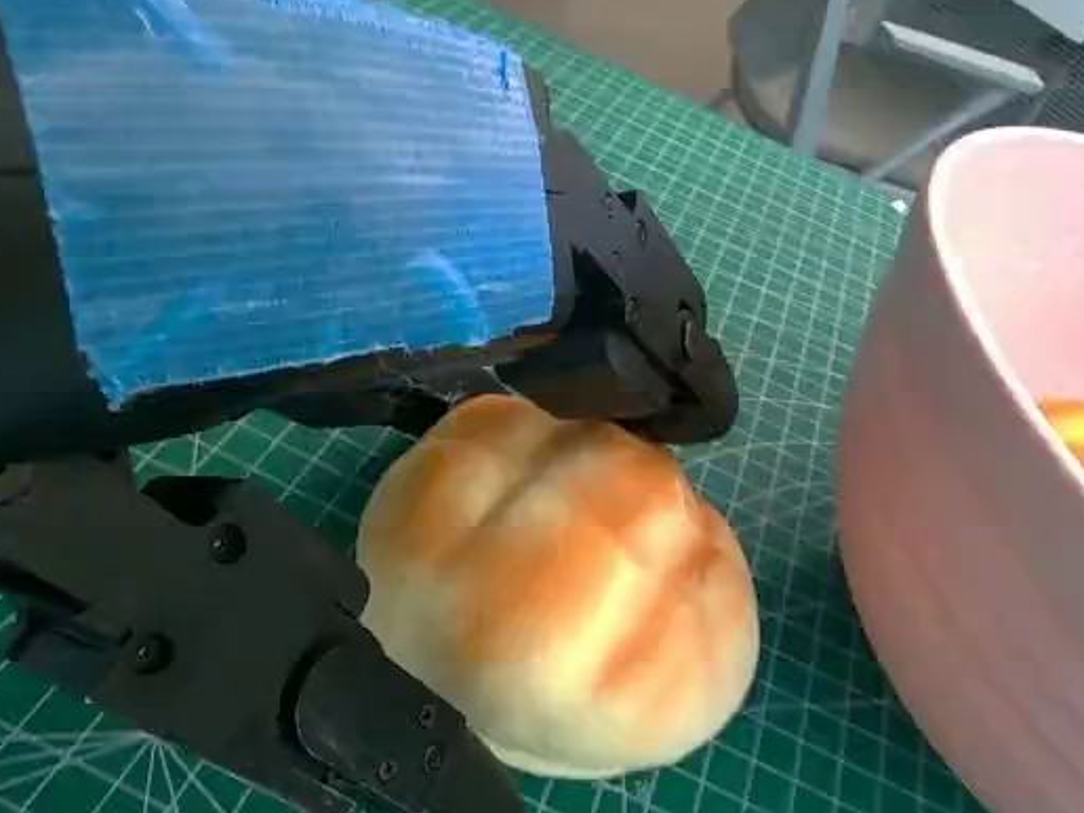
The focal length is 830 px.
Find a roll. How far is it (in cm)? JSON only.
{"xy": [558, 586], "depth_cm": 13.6}
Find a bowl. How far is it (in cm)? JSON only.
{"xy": [1000, 565], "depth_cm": 12.1}
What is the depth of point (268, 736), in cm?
8.4
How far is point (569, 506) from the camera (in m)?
0.144
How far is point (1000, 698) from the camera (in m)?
0.128
